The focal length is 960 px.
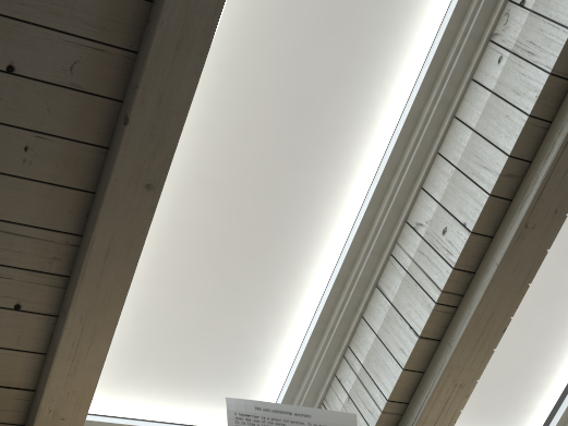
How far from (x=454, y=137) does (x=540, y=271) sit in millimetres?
468

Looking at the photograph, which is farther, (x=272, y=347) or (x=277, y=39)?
(x=272, y=347)

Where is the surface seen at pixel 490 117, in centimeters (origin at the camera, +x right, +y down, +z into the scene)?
(30, -14, 146)

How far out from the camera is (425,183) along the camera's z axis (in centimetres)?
157

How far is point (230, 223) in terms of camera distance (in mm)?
1590

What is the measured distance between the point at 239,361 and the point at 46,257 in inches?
23.0

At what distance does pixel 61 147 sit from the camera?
3.83ft

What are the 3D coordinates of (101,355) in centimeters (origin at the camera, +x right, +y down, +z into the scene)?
(-24, 19, 127)

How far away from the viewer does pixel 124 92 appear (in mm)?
1165

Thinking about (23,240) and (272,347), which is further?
(272,347)

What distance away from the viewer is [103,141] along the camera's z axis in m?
1.18

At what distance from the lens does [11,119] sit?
113 centimetres

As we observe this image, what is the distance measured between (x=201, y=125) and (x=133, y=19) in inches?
15.0

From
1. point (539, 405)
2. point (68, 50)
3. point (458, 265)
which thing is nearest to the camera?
point (68, 50)

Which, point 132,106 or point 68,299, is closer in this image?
point 132,106

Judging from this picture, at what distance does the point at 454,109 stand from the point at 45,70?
0.68m

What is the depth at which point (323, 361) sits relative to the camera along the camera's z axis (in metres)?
1.68

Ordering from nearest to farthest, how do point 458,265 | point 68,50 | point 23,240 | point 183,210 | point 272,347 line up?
point 68,50 < point 23,240 < point 458,265 < point 183,210 < point 272,347

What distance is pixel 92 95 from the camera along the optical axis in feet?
3.79

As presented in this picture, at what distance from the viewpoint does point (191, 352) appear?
1.68 meters

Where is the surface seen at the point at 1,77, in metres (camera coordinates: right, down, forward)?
(-0.33, -0.15, 1.11)

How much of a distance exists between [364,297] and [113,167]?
63 cm

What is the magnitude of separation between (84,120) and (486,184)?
602 mm
